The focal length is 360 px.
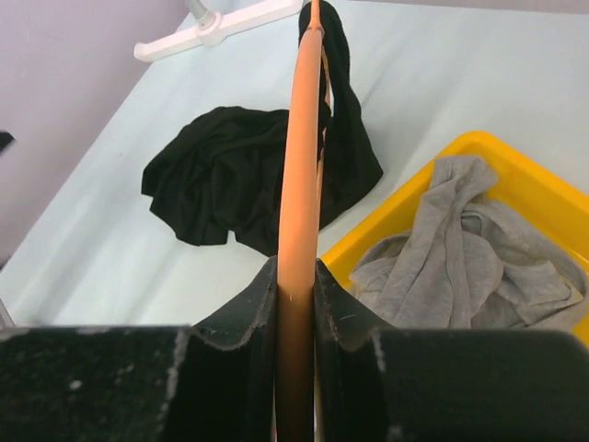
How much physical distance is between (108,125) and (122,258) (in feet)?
1.037

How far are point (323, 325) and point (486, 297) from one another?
22.0cm

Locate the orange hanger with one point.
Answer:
[300,138]

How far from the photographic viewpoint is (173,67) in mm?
677

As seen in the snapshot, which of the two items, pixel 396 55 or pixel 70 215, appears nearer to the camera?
pixel 396 55

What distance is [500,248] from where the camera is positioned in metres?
0.296

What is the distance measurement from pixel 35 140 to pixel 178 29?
356 millimetres

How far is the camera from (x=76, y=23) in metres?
0.661

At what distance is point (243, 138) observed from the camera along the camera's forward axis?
17.87 inches

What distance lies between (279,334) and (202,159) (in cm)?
39.9

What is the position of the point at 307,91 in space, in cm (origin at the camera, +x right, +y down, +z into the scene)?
(0.4, -5.4, 14.6)

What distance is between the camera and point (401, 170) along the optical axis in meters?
0.392

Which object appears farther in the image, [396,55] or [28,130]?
[28,130]

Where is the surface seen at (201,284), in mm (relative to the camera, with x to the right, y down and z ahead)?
(-122, 76, 450)

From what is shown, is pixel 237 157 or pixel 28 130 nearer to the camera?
pixel 237 157

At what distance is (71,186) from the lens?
0.674 meters

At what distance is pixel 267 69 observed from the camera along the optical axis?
55.6 cm

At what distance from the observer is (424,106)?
1.347 feet
